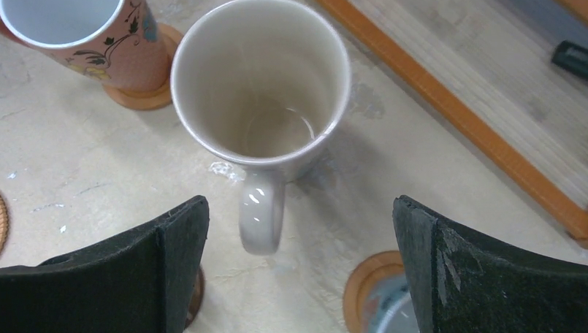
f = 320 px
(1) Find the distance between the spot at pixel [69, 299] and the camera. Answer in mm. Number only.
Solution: 62
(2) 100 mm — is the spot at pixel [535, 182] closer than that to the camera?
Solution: nope
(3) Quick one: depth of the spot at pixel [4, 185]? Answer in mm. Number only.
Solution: 295
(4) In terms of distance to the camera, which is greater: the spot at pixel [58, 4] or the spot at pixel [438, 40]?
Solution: spot at pixel [438, 40]
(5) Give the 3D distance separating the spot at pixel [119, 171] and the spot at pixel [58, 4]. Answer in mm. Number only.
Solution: 137
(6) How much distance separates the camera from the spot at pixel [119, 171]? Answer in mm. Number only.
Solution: 295
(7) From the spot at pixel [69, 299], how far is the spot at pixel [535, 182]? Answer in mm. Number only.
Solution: 319
